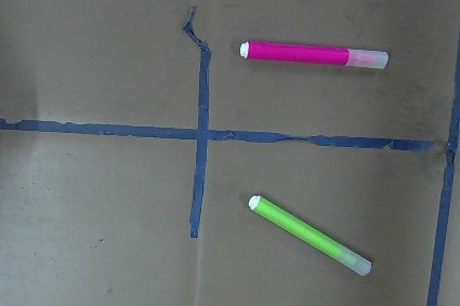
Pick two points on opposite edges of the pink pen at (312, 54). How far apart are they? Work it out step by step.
Real size ≈ 13.7 cm
Endpoints: (240, 49), (388, 60)
Size in the image = √((388 - 240)² + (60 - 49)²) = 148 px
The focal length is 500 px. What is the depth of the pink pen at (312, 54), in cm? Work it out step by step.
Depth = focal length × real size / size in the image = 500 × 13.7 / 148 = 46.3 cm
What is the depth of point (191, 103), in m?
0.48
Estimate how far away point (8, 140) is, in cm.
48.4
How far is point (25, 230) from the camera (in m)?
0.49
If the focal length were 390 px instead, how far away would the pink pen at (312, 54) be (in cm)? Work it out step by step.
Depth = focal length × real size / size in the image = 390 × 13.7 / 148 = 36.1 cm
